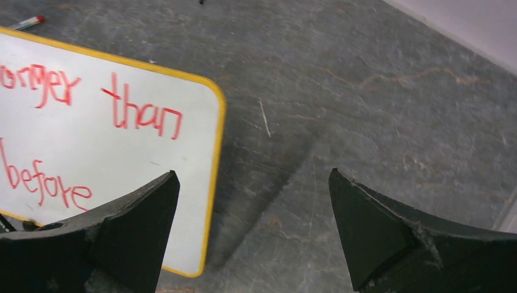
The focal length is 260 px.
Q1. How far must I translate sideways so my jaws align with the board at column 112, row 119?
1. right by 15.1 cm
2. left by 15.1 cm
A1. 2. left by 15.1 cm

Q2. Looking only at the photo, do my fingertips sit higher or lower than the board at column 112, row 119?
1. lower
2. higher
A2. 1. lower

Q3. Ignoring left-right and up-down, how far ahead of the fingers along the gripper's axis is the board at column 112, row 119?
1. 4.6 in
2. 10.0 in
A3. 1. 4.6 in

